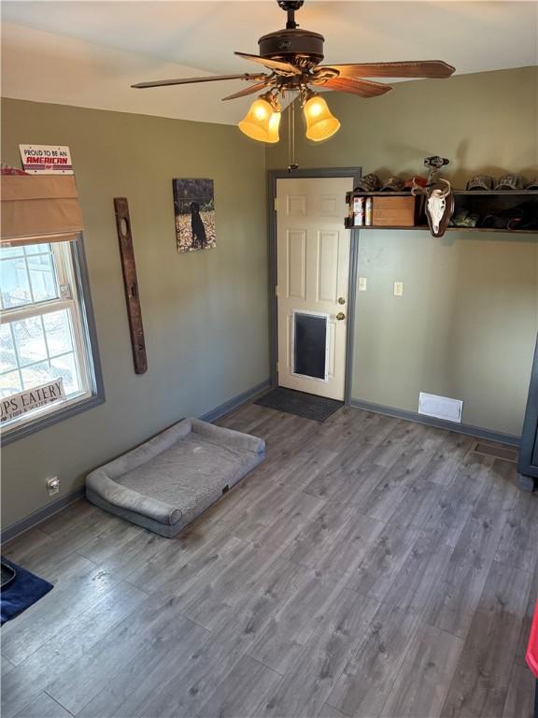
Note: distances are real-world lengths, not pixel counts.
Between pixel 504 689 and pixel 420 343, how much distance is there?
2553 mm

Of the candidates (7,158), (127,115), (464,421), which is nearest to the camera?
(7,158)

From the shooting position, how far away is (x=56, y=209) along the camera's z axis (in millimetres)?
2777

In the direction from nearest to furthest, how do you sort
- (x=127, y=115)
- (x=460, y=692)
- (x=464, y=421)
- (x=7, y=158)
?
(x=460, y=692) < (x=7, y=158) < (x=127, y=115) < (x=464, y=421)

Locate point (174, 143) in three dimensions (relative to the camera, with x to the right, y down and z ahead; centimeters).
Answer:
(-69, -156, 351)

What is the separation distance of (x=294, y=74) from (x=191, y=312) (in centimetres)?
238

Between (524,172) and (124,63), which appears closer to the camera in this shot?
(124,63)

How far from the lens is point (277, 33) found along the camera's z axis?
170 cm

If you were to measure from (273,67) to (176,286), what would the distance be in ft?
7.38

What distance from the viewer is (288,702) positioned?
203cm

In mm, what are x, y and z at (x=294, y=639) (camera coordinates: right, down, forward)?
(122, 1333, 2307)

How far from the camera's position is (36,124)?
264 cm

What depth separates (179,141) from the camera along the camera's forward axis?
3.55 m

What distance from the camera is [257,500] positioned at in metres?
3.32

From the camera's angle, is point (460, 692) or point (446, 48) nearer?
point (460, 692)

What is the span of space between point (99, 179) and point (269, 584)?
8.56ft

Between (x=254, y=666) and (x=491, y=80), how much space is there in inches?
150

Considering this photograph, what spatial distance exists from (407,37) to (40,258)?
2.37 meters

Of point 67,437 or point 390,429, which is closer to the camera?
point 67,437

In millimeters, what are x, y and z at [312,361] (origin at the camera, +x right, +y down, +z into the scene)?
(427, 23, 4758)

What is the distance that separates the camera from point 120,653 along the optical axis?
225 centimetres

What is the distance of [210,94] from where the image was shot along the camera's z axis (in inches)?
136

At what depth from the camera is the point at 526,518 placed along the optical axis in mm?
3090
